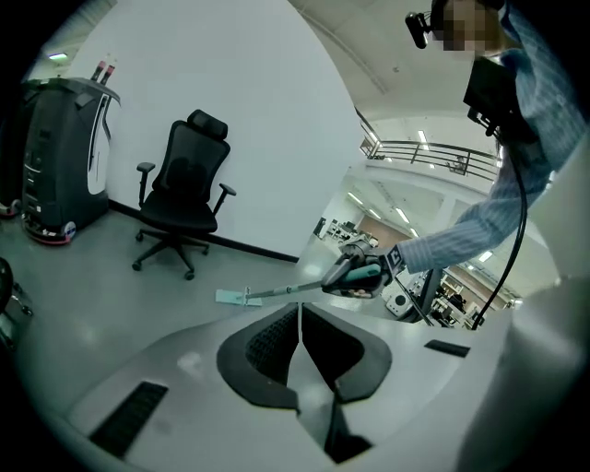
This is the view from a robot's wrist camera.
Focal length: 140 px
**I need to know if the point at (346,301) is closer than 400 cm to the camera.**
yes

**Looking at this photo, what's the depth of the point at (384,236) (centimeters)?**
about 530 cm

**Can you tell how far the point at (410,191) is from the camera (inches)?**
about 111 in

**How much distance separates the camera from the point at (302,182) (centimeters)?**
about 152 cm

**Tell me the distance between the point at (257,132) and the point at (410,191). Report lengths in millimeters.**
about 3603 mm

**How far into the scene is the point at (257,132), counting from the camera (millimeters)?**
about 1094 mm

